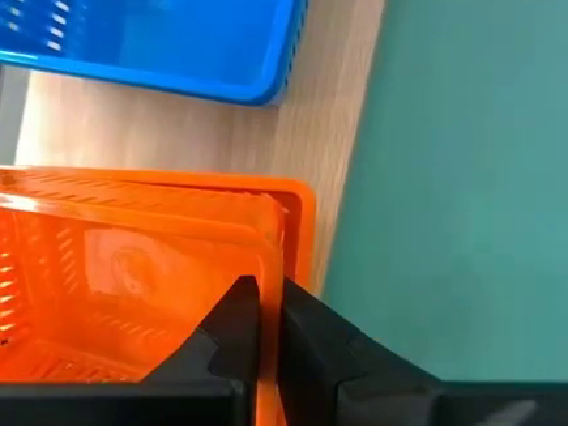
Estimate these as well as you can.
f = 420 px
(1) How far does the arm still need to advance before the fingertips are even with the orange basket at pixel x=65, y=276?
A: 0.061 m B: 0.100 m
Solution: A
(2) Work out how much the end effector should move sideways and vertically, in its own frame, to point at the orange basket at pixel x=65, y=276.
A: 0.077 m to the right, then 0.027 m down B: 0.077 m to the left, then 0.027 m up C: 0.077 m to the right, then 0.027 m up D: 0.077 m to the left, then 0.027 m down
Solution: D
